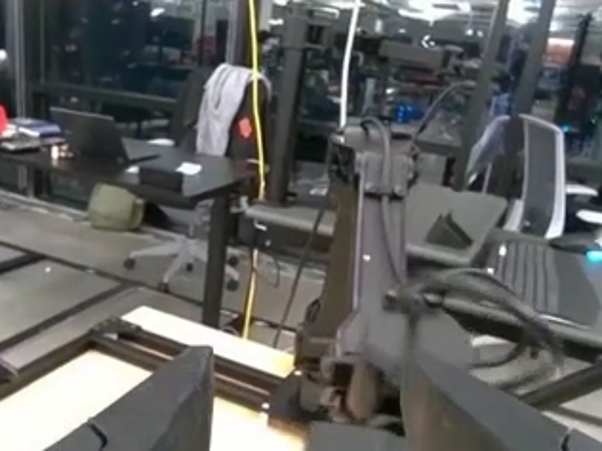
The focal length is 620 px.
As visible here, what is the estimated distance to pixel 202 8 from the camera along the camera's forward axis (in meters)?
3.926

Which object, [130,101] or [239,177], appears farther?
[130,101]

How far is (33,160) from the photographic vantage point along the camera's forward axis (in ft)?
8.171

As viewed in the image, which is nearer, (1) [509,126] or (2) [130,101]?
(1) [509,126]

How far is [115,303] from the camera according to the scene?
311.2 cm

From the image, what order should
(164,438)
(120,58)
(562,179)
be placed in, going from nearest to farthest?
(164,438)
(562,179)
(120,58)

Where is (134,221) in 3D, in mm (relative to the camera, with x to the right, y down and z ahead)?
(-1160, -25, 4199)

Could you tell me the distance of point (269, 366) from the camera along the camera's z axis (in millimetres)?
967

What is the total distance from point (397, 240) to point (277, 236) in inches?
31.67

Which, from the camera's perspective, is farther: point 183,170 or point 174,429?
point 183,170

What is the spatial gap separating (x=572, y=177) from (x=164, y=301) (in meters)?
2.294

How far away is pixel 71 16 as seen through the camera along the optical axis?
4247 millimetres

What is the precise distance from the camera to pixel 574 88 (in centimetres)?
344.0

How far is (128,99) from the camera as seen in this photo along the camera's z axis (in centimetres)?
415.4

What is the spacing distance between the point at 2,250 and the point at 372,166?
11.784 feet

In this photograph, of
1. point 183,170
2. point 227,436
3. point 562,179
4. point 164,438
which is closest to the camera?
point 164,438

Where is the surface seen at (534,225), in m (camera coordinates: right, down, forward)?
(0.951, 0.004, 2.623)

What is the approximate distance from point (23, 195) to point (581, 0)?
4001 millimetres

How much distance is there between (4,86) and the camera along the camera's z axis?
449.9 cm

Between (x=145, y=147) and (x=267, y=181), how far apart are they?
166.4cm

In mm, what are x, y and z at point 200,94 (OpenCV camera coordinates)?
(-588, -758, 3593)

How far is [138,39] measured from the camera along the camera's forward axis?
4.114 meters

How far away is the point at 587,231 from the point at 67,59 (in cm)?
350.7
